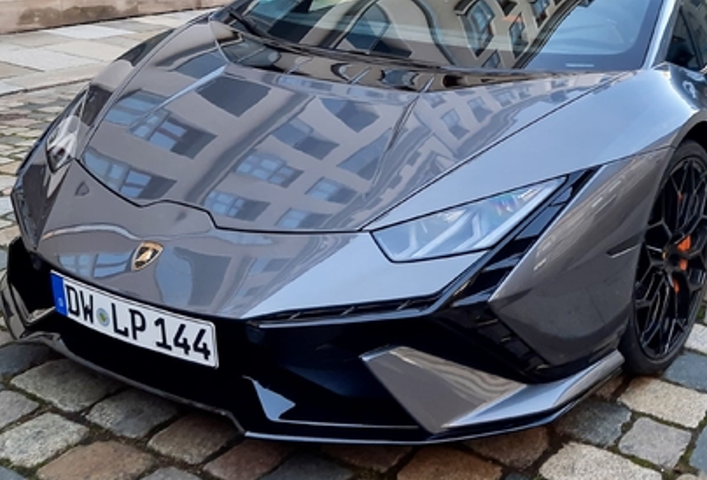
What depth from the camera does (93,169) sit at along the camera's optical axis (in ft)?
8.90

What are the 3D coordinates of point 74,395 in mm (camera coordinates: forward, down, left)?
(2816, 419, 757)

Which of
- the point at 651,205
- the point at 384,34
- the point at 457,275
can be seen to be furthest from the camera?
the point at 384,34

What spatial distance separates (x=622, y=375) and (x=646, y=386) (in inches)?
3.0

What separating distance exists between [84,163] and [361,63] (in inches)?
34.2

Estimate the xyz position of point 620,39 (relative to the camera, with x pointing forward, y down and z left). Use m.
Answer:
(3.06, -0.62, -0.82)

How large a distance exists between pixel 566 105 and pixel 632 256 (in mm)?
437

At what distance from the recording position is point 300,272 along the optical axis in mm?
2249

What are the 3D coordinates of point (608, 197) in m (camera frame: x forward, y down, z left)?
(2.49, -0.11, -0.64)

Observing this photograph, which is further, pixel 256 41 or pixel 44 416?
pixel 256 41

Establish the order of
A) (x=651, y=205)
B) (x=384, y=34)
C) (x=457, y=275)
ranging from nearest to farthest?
1. (x=457, y=275)
2. (x=651, y=205)
3. (x=384, y=34)

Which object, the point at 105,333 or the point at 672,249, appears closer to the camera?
the point at 105,333

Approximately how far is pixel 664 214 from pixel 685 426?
0.58 m

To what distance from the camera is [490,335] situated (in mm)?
2265

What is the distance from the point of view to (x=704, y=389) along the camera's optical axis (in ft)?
9.54

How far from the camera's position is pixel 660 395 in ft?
9.41

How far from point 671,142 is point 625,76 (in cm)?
26

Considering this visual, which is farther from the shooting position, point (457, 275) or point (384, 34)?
point (384, 34)

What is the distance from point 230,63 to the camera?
3.11m

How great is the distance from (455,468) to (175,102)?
1286 millimetres

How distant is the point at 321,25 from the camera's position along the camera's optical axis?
337 cm

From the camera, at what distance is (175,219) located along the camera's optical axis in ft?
8.01

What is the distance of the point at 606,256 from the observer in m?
2.50
